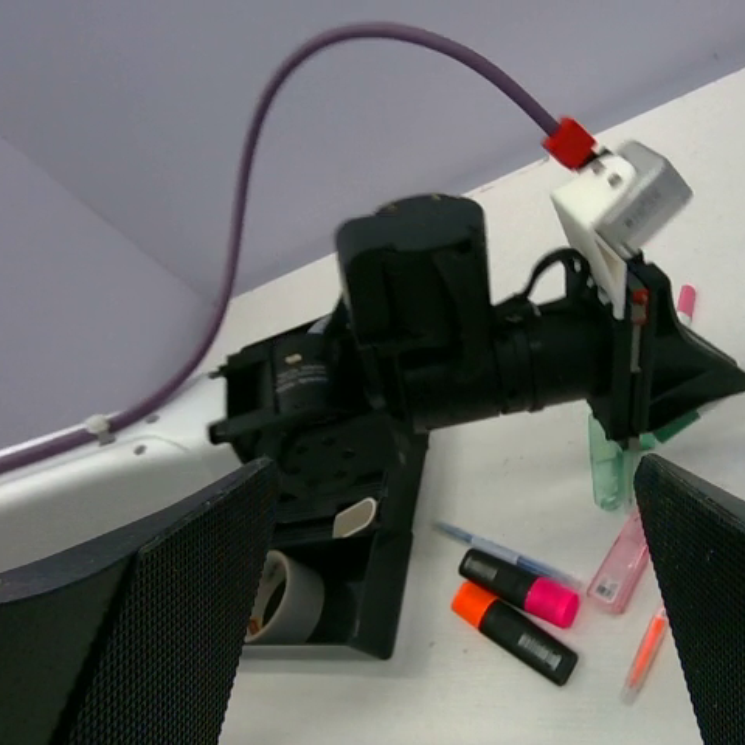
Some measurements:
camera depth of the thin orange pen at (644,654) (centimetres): 38
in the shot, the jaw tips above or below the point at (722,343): below
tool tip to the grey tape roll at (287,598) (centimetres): 44
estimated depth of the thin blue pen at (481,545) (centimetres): 49
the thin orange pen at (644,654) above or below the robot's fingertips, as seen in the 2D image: below
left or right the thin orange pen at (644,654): right
